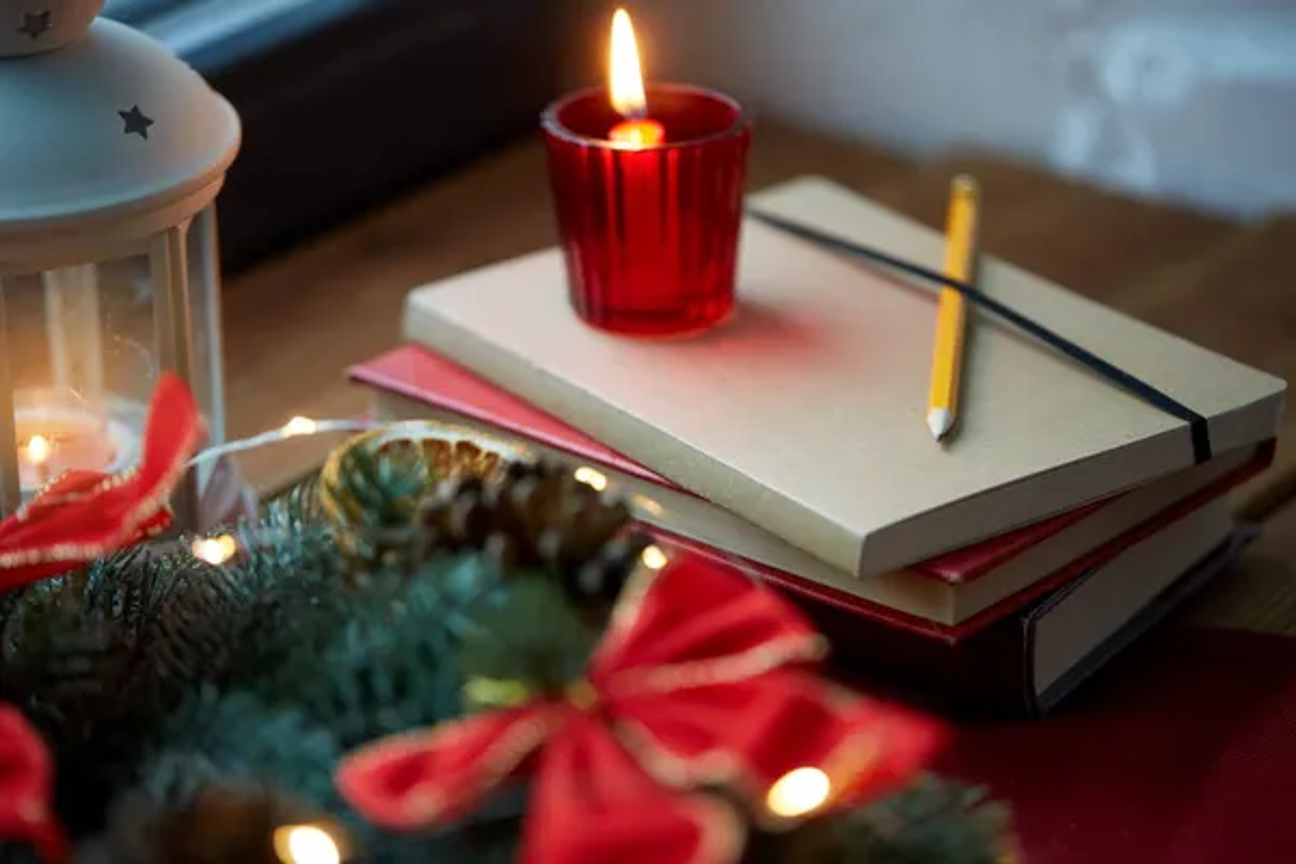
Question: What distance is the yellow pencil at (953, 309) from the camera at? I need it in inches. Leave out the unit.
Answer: 28.6

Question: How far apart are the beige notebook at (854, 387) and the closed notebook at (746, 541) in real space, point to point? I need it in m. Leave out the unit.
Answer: 0.058

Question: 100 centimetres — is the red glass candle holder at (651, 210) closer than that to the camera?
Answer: yep

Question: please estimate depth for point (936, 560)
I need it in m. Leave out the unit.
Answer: 0.636

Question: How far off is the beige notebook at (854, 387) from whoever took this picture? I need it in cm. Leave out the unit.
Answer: 69.6

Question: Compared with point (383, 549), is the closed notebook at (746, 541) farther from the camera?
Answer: yep

